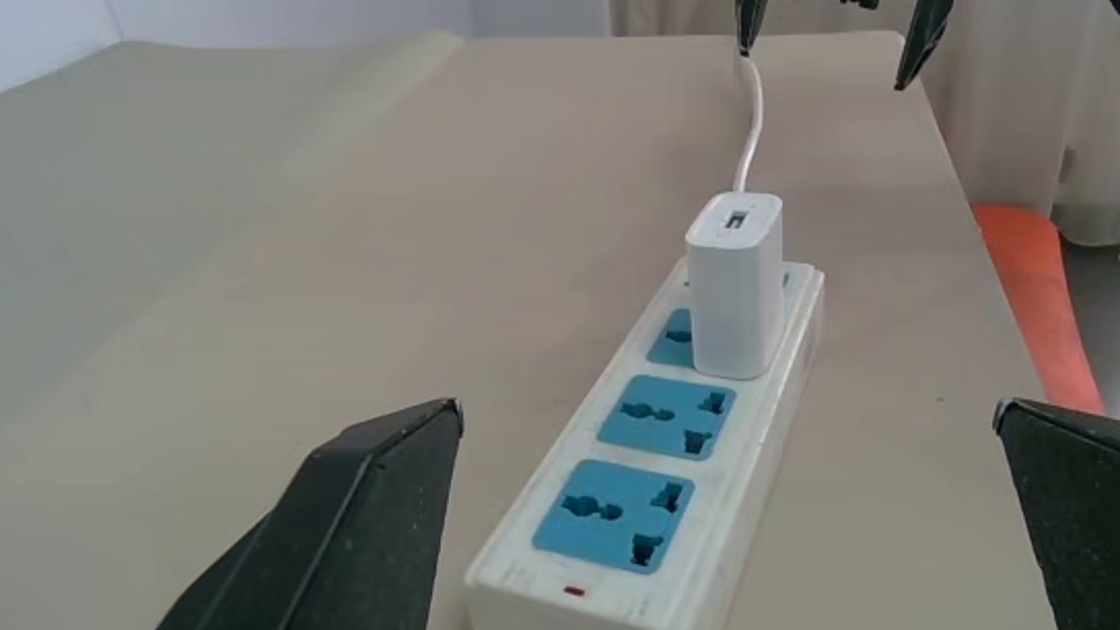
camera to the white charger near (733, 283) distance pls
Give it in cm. ~23.2cm.
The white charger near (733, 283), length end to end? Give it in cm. ~5.8cm.
